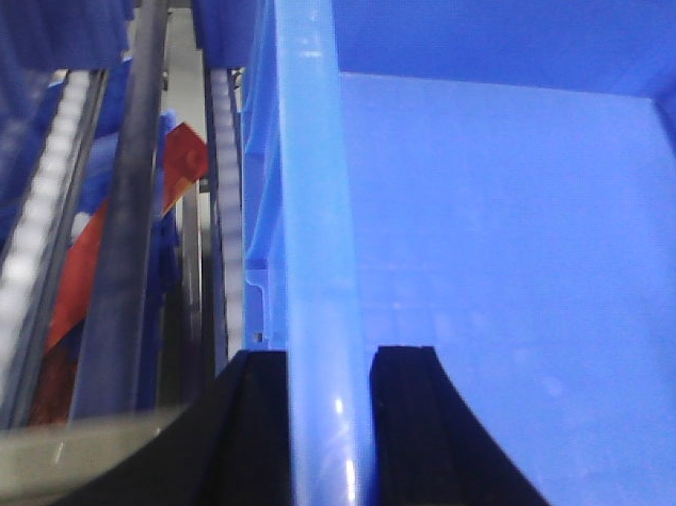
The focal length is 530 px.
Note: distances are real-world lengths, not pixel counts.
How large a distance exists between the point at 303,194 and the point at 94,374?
0.307 metres

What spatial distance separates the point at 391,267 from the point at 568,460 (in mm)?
131

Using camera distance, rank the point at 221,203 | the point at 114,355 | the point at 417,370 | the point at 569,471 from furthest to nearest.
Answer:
the point at 221,203, the point at 114,355, the point at 569,471, the point at 417,370

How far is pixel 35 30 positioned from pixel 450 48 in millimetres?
494

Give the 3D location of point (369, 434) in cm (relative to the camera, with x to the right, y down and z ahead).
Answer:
(0.5, 2.9, 8.7)

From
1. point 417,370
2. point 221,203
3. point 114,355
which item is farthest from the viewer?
point 221,203

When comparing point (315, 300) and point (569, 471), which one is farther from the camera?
point (569, 471)

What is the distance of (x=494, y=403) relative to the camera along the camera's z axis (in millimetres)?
269

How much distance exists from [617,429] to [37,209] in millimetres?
484

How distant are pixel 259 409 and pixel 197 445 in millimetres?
17

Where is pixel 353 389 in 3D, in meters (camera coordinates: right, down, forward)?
(0.003, 0.023, 0.090)

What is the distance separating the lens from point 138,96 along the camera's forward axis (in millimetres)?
598

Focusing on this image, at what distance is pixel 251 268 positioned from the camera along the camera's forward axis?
287 millimetres

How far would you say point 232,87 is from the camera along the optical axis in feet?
2.053

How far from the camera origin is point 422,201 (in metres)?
0.303

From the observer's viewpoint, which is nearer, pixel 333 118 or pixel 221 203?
pixel 333 118

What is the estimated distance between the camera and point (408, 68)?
331 millimetres

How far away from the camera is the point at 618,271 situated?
328mm

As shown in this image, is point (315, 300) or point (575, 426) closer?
point (315, 300)

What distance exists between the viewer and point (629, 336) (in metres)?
0.317

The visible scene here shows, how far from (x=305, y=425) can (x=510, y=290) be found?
0.232m

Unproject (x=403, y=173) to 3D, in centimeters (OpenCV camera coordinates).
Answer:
(3.9, -4.8, 31.3)

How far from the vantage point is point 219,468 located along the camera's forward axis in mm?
77
